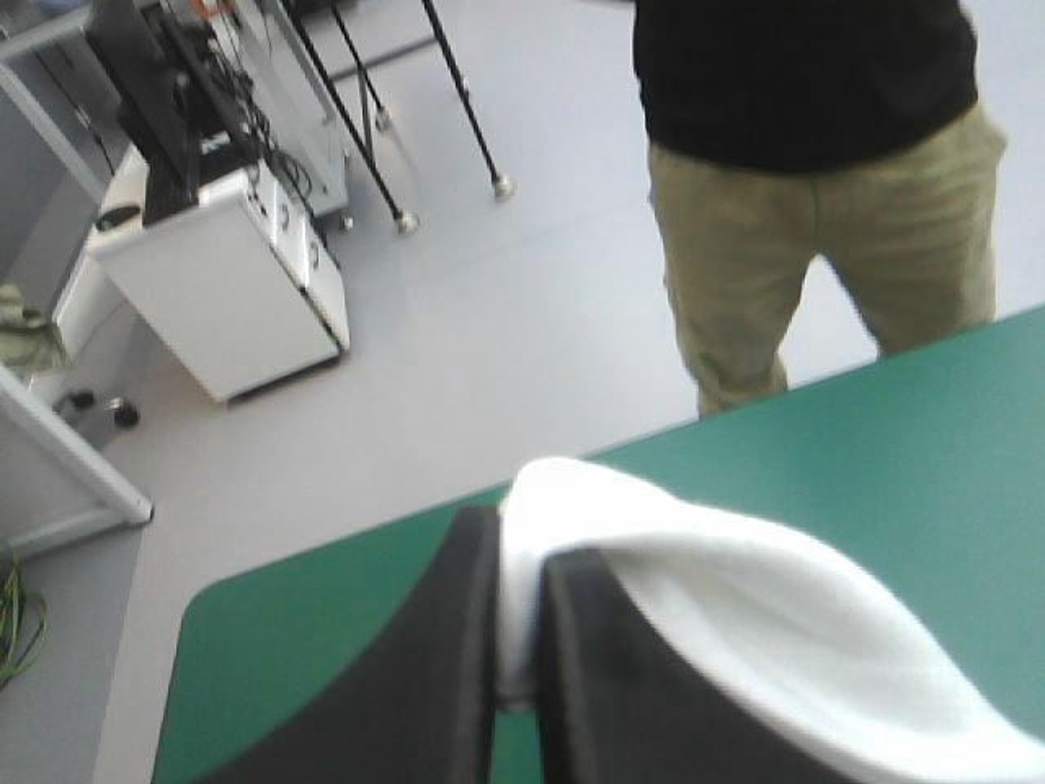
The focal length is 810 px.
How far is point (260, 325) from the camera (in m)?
2.188
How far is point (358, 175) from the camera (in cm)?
318.4
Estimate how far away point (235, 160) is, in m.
2.023
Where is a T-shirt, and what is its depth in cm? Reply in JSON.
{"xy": [771, 85], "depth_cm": 74.8}
